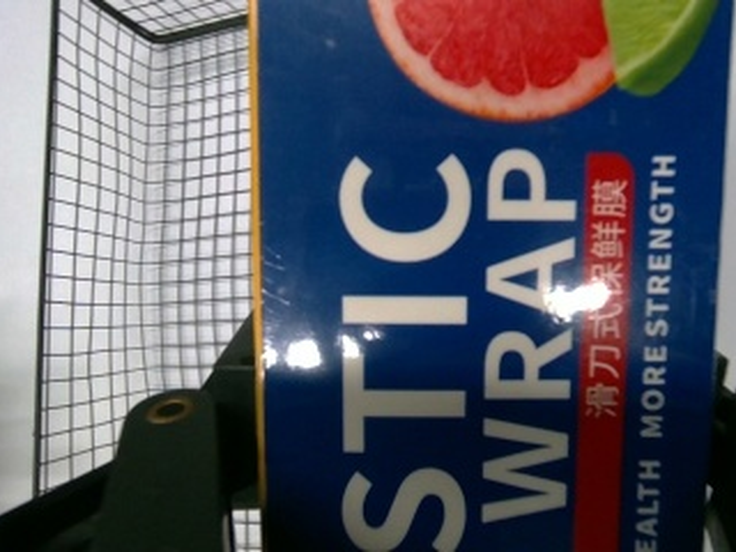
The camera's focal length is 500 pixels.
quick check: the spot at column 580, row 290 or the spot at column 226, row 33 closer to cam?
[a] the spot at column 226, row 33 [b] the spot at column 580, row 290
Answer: b
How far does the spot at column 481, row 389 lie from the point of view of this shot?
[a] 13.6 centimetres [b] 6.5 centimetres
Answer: b
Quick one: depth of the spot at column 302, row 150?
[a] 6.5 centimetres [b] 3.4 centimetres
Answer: a
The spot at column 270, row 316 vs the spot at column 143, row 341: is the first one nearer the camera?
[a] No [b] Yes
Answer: b
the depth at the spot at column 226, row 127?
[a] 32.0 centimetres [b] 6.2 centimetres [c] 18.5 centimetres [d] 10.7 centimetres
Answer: a
